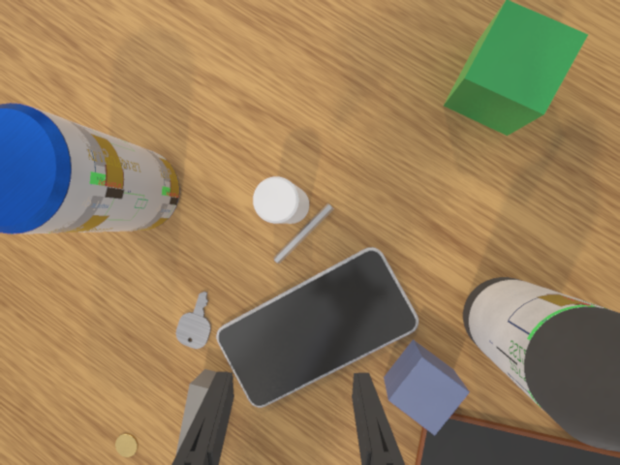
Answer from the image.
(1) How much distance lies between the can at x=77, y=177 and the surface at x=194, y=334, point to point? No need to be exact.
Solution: The distance is about 16 cm.
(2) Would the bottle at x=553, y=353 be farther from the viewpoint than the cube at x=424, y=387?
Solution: no
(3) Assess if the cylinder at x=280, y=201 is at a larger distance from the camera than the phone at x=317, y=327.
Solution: no
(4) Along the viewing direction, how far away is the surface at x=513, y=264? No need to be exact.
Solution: I'd estimate 27 cm.
